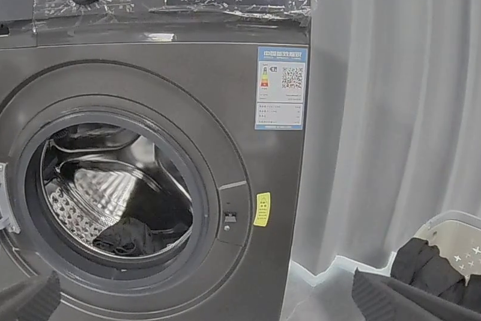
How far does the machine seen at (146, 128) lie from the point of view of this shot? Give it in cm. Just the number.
42.9

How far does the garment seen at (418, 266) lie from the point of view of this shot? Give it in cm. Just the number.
47.5

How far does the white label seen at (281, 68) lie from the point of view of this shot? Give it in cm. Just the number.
39.7

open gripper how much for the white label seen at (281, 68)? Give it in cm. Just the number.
6.7

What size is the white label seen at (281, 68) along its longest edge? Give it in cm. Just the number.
11.0

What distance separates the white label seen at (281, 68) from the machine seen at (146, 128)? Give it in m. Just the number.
0.201

